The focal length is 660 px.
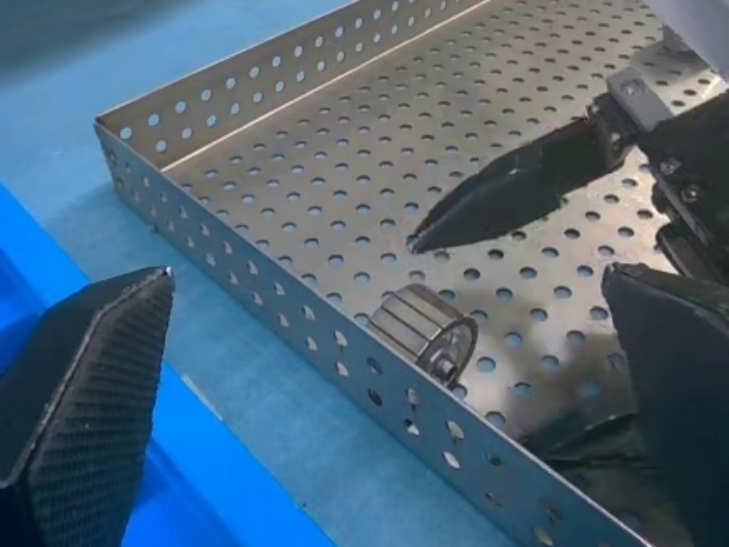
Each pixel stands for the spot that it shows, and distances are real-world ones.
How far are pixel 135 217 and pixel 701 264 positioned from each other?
220mm

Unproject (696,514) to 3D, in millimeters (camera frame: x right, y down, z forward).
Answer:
(39, 29, 83)

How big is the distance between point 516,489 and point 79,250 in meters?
0.20

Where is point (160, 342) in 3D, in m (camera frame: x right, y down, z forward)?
(-0.030, 0.010, 0.096)

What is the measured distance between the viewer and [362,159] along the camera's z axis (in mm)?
312

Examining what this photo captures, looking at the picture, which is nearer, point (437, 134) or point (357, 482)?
point (357, 482)

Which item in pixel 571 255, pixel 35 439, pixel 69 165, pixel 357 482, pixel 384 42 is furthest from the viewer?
pixel 384 42

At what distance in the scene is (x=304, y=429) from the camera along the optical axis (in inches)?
8.19

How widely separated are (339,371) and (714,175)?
0.12 metres

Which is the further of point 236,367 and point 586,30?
point 586,30

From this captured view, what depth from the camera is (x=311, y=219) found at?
279 mm

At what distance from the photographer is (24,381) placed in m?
0.07

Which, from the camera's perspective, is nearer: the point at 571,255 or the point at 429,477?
the point at 429,477

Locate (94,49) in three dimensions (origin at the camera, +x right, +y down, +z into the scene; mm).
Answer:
(-180, -149, 415)

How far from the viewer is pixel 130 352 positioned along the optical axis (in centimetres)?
8.3

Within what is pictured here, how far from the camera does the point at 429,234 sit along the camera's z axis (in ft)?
0.75

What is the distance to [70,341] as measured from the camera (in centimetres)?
7.2

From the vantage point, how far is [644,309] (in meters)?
0.09

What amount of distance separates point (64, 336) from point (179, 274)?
0.19 metres

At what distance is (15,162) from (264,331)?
0.599 ft

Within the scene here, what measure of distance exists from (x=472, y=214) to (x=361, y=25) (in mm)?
195

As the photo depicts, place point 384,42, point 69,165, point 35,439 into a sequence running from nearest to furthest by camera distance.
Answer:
1. point 35,439
2. point 69,165
3. point 384,42

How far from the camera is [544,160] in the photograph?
206 millimetres
